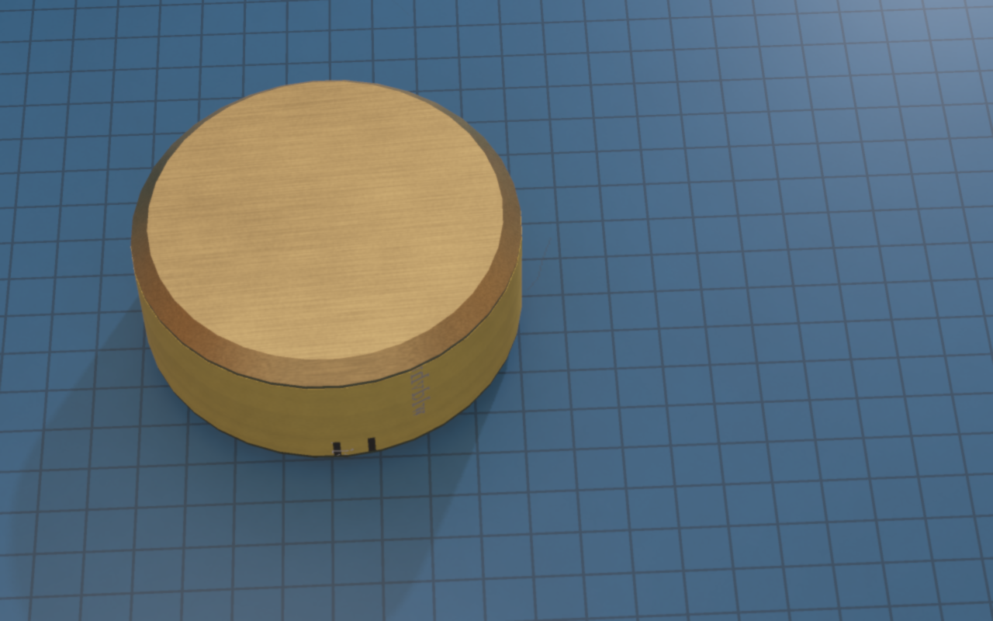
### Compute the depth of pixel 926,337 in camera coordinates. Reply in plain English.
Looks like 57.2cm.

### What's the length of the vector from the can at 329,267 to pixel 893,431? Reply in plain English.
~12.9cm

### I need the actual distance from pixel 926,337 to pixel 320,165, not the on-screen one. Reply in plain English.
Somewhere around 14.1cm.

